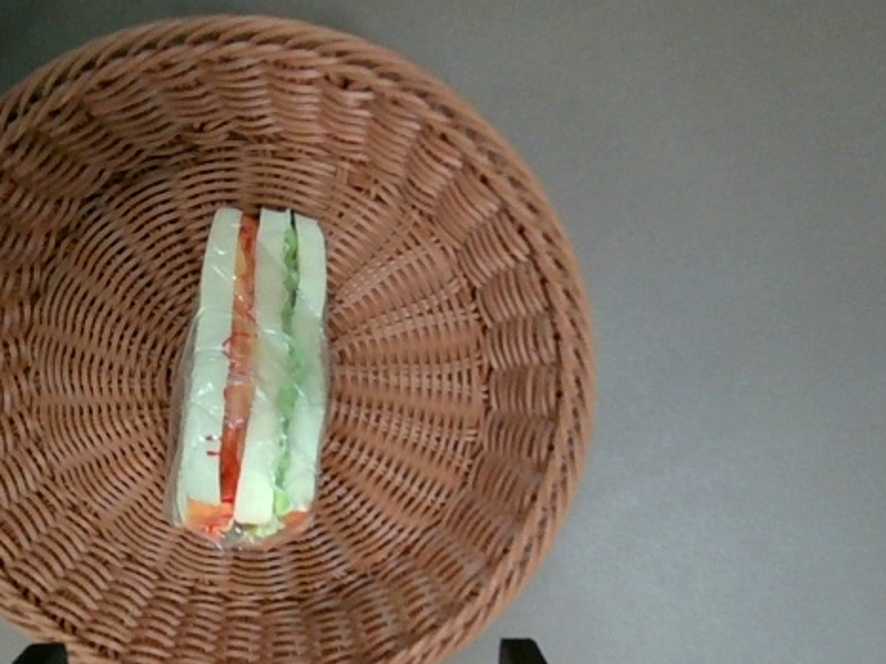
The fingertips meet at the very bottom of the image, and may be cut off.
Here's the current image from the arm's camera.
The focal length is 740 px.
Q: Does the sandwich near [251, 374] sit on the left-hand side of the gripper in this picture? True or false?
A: True
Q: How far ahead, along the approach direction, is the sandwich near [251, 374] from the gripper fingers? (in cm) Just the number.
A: 10.6
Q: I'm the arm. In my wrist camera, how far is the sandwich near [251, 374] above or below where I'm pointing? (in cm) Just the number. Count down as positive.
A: -4.7
